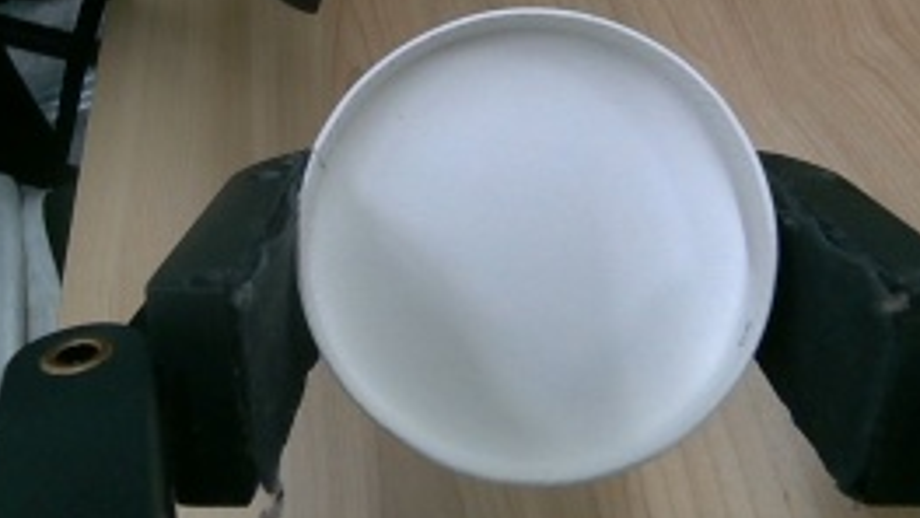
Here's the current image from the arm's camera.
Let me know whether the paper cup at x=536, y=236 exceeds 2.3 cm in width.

yes

